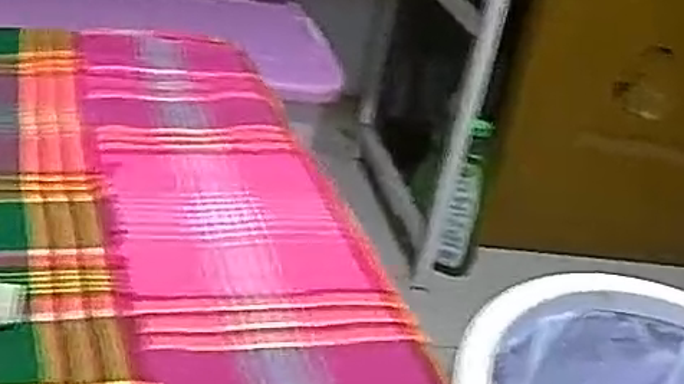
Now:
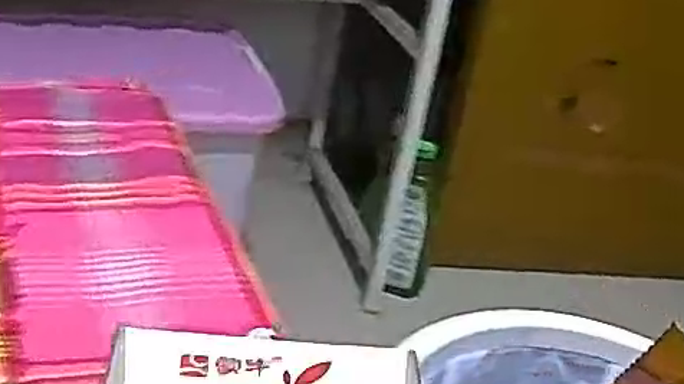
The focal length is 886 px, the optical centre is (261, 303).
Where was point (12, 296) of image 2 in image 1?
[113, 232]
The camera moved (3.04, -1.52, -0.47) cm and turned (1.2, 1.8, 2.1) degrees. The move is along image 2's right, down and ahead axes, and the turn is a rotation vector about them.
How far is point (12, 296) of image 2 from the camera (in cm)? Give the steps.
Same point in image 1: (113, 232)
Lens distortion: too large to triangulate
Depth ≈ 34.2 cm
